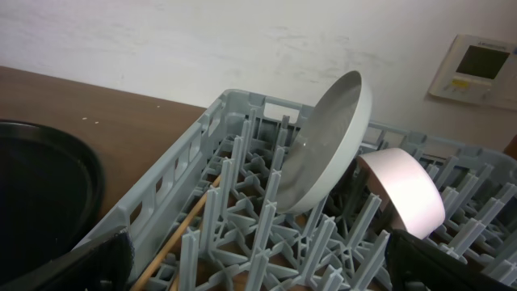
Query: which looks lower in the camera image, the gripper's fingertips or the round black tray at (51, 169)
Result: The gripper's fingertips.
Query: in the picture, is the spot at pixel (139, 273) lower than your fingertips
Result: Yes.
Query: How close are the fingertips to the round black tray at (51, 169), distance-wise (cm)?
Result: Roughly 37.7 cm.
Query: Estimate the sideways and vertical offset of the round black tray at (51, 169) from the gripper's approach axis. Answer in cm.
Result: Left 27.8 cm; down 10.5 cm.
